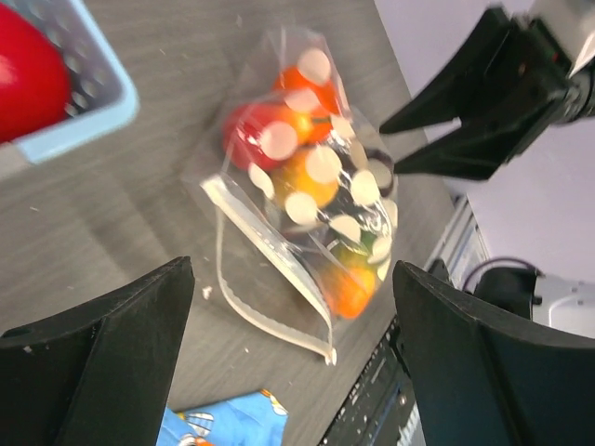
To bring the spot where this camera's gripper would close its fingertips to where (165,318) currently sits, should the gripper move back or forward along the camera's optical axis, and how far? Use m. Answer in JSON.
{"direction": "back", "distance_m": 0.031}

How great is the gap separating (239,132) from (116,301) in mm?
203

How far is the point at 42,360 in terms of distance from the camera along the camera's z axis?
61 millimetres

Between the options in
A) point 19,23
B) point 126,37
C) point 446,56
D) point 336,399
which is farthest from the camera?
point 446,56

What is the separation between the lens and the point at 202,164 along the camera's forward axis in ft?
1.02

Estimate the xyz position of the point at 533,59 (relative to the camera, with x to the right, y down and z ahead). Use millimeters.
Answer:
(159, -111, 243)

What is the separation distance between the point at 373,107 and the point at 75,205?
42.4 centimetres

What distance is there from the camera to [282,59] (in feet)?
1.02

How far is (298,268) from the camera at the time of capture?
23.2 cm

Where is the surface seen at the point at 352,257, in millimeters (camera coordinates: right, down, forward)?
(45, 27, 300)

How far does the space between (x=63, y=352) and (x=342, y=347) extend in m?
0.36

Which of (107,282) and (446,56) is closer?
(107,282)

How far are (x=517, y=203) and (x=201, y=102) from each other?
2.063 ft

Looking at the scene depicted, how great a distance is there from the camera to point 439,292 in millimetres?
105

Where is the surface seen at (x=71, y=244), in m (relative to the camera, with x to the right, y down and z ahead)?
(-0.145, 0.013, 0.232)

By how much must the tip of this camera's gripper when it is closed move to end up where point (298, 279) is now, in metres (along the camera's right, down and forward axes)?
(0.003, 0.018, 0.086)

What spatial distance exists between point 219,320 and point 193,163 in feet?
0.43

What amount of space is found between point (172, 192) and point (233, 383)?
0.533ft

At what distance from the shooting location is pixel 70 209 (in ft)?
0.77

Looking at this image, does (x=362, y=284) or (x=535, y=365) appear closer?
(x=535, y=365)

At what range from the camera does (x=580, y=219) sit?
2.116ft

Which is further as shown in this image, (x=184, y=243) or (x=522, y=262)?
(x=522, y=262)

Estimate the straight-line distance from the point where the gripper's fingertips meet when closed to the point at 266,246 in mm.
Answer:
68

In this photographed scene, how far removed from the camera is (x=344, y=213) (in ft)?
0.99

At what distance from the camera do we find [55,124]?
0.619ft

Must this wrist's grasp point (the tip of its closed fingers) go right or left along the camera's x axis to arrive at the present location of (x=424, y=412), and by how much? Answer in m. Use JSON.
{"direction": "right", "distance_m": 0.042}

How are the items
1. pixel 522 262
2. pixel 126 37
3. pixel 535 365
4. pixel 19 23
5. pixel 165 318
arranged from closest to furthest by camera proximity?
pixel 535 365, pixel 165 318, pixel 19 23, pixel 126 37, pixel 522 262
